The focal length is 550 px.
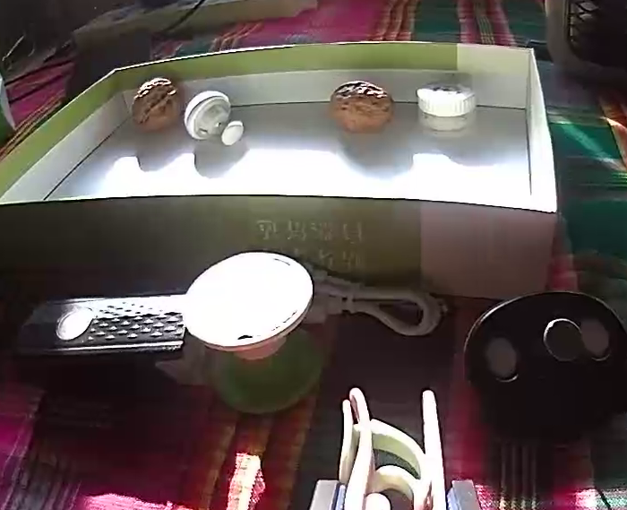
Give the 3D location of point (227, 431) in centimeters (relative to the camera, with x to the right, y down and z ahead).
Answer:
(-2.4, 4.8, 14.6)

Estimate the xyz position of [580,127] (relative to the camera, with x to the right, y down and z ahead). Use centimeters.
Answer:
(13.1, -6.9, 25.1)

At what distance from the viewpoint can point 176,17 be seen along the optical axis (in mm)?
497

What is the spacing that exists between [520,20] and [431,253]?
1.142 ft

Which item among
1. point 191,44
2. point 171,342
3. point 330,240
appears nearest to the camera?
point 171,342

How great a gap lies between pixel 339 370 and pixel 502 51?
18.5cm

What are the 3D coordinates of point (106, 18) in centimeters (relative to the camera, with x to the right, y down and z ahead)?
(-23.5, -27.1, 54.9)

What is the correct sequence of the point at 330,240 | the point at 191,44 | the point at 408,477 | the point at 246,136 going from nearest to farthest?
1. the point at 408,477
2. the point at 330,240
3. the point at 246,136
4. the point at 191,44

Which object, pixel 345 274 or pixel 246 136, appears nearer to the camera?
pixel 345 274

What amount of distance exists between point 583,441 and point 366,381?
62 millimetres

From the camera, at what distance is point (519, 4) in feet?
1.49

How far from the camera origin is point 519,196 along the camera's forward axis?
0.674ft

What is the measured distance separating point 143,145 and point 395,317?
19.6 cm

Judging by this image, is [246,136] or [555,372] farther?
[246,136]

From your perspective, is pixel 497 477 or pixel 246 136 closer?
pixel 497 477

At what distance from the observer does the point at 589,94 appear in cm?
28.0

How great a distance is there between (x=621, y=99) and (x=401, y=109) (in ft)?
0.42

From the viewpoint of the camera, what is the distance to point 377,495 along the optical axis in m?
0.11

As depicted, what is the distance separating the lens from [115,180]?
0.27 metres

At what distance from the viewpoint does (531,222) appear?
14.3 centimetres

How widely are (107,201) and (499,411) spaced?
142 mm

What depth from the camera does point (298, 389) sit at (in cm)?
14.7

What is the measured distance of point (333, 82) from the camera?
28.7 cm
